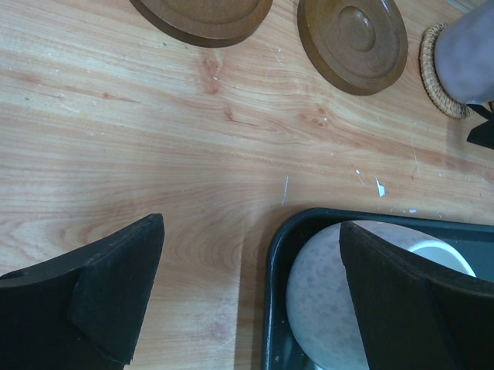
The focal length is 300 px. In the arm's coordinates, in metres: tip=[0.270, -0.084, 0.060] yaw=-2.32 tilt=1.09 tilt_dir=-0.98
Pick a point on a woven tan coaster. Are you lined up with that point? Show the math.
Woven tan coaster: pixel (430, 75)
Where the gripper would land if lowered vertically: (219, 227)
Error right in the picture ≈ 0.200 m
Error up in the picture ≈ 0.152 m
Picture right, in the arm's axes = (cos(yaw), sin(yaw)) = (cos(-2.32), sin(-2.32)) = (-0.681, -0.732)
Picture up, in the arm's axes = (-sin(yaw), cos(yaw)) = (0.732, -0.681)
Move = error right · picture right + error up · picture up = 0.200 · (-0.681, -0.732) + 0.152 · (0.732, -0.681) = (-0.025, -0.250) m
New position = tip + move = (0.270, -0.084) + (-0.025, -0.250) = (0.245, -0.334) m
Distance to move = √((-0.025)² + (-0.250)²) = 0.251 m
Lined up (within 0.02 m)? 0.251 ≥ 0.02, so no
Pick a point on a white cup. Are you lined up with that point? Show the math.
White cup: pixel (324, 301)
Where the gripper would land if lowered vertically: (219, 227)
Error right in the picture ≈ 0.039 m
Error up in the picture ≈ -0.037 m
Picture right, in the arm's axes = (cos(yaw), sin(yaw)) = (cos(-2.32), sin(-2.32)) = (-0.681, -0.732)
Picture up, in the arm's axes = (-sin(yaw), cos(yaw)) = (0.732, -0.681)
Move = error right · picture right + error up · picture up = 0.039 · (-0.681, -0.732) + (-0.037) · (0.732, -0.681) = (-0.054, -0.003) m
New position = tip + move = (0.270, -0.084) + (-0.054, -0.003) = (0.216, -0.087) m
Distance to move = √((-0.054)² + (-0.003)²) = 0.054 m
Lined up (within 0.02 m)? 0.054 ≥ 0.02, so no
